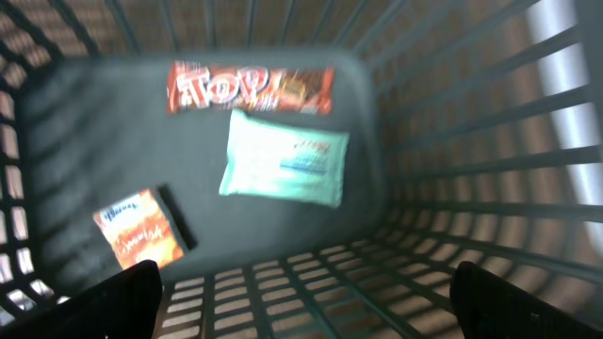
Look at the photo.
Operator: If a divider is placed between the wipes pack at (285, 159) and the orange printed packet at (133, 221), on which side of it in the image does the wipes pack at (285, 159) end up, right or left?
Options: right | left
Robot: right
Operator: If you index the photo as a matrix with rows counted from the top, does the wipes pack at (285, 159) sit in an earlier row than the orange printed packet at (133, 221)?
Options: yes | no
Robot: yes
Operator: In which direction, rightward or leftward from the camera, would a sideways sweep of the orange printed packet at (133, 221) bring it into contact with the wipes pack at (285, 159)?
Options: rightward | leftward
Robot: rightward
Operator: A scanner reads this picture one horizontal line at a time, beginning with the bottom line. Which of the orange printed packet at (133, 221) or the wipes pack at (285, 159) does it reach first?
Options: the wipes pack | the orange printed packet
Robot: the orange printed packet
